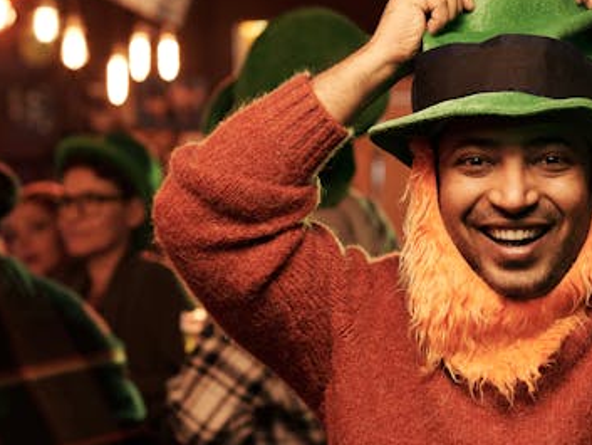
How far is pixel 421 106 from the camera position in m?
1.57

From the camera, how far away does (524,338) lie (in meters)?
1.51

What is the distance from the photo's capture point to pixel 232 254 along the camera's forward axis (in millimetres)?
1565

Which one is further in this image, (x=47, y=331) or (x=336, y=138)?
(x=47, y=331)

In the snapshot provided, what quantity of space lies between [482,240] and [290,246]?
0.28 meters

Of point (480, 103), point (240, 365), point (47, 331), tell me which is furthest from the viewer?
point (47, 331)

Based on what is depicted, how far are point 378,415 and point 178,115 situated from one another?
7.60m

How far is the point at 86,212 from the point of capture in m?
4.26

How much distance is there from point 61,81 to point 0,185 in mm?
6643

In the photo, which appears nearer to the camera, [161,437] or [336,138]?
[336,138]

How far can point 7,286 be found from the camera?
2957 mm

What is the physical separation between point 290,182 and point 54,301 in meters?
1.65

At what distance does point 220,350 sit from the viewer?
2523 mm

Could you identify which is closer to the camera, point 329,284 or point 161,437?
point 329,284

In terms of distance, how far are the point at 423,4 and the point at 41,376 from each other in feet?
5.78

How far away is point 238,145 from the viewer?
1.55m

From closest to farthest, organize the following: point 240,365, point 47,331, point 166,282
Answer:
point 240,365, point 47,331, point 166,282

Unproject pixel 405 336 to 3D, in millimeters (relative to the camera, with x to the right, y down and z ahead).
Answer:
(158, 165, 1594)

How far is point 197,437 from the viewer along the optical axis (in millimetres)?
2509

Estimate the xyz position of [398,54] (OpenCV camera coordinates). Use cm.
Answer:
(15, -24, 157)

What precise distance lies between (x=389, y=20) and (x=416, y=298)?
1.31 ft

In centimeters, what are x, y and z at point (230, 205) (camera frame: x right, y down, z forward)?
(-9, -2, 154)

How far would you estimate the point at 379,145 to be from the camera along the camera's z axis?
5.44 ft
